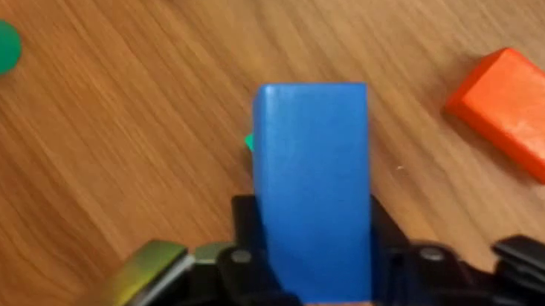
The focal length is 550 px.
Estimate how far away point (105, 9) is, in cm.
28.9
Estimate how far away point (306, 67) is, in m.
0.271
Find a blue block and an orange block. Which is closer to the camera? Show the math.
Blue block: pixel (314, 163), depth ~ 15.5 cm
Orange block: pixel (542, 121), depth ~ 22.0 cm
Depths: 15.5 < 22.0
Closer to the camera: blue block
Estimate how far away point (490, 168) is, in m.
0.258
